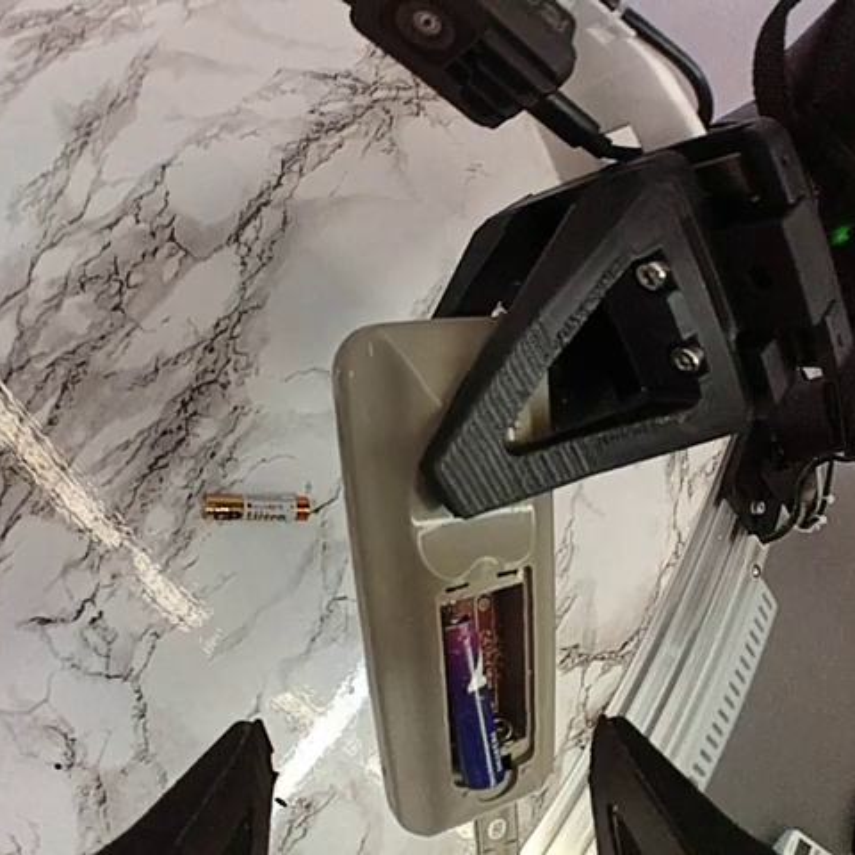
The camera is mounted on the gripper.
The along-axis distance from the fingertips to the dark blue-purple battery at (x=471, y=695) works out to 3.0 cm.
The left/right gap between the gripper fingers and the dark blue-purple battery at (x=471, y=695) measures 0.9 cm right.
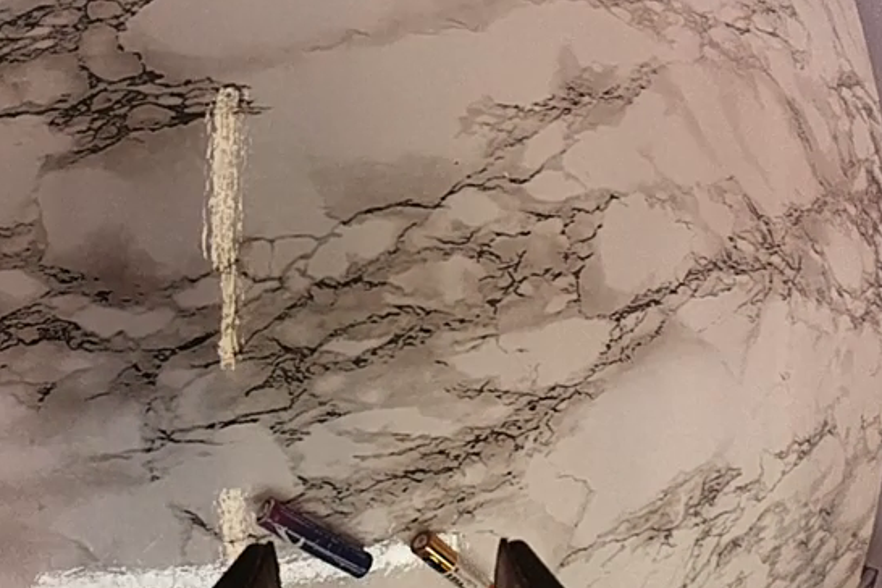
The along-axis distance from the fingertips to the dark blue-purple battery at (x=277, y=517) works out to 5.3 cm.
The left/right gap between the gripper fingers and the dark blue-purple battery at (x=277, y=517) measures 3.5 cm left.
